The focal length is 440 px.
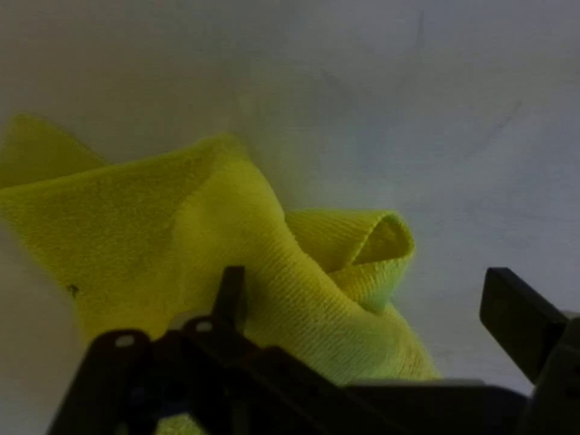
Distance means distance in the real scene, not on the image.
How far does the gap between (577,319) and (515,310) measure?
0.77 inches

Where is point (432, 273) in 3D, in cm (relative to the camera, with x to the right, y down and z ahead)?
(6.8, 2.7, 21.2)

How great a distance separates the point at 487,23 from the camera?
0.183m

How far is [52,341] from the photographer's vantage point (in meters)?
0.246

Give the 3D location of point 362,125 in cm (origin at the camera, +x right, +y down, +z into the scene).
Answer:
(3.2, -4.1, 19.8)

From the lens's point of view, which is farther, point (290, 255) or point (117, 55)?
point (117, 55)

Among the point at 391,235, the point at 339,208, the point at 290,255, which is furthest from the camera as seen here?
the point at 339,208

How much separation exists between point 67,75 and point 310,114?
4.58 inches

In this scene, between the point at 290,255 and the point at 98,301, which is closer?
the point at 290,255

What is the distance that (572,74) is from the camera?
0.184 meters

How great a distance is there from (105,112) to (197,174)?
0.188 ft

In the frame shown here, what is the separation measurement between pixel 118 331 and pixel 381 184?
0.443 ft

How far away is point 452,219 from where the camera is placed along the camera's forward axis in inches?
8.05

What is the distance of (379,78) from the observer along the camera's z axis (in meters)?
0.193

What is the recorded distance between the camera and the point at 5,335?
0.818ft

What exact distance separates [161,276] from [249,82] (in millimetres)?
97

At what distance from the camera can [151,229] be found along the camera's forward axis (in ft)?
0.667

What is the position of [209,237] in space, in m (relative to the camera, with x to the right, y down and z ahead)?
(-0.032, 0.008, 0.178)

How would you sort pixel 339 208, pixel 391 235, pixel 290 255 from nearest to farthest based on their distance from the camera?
pixel 290 255
pixel 391 235
pixel 339 208

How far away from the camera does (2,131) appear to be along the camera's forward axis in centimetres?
21.9

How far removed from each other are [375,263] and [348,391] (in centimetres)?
9.2

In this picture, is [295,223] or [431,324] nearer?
[295,223]

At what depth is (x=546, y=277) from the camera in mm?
207
